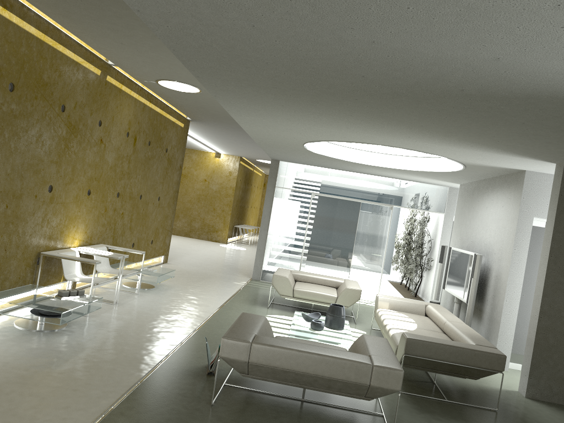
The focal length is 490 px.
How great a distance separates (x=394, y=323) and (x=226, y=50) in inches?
173

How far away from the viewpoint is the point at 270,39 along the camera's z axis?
304 cm

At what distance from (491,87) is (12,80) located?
4527 millimetres

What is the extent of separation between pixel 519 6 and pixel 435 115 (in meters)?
2.24

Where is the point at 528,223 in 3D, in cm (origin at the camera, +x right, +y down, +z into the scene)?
(330, 16, 654)

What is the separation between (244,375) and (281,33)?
2739 millimetres

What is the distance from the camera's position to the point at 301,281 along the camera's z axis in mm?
8757

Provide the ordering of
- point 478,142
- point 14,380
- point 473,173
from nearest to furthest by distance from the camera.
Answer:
point 14,380
point 478,142
point 473,173

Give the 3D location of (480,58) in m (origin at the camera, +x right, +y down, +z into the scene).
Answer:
(1.12, -0.87, 2.77)

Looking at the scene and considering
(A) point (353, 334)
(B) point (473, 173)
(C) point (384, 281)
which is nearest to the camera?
(A) point (353, 334)

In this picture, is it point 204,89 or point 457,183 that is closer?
point 204,89

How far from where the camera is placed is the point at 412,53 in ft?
9.41

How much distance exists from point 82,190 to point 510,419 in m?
5.88

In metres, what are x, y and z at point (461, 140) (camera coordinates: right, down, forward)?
(1.92, -0.76, 5.22)

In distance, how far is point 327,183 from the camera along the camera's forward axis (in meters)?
10.7

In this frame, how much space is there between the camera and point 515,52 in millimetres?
2604

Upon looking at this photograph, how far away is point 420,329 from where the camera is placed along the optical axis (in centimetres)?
625

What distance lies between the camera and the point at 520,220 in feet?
21.5

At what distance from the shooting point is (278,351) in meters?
3.91

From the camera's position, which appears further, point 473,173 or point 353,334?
point 473,173

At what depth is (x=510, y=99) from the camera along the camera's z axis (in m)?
3.48

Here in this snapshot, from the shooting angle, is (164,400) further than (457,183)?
No

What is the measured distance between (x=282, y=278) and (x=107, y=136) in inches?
138
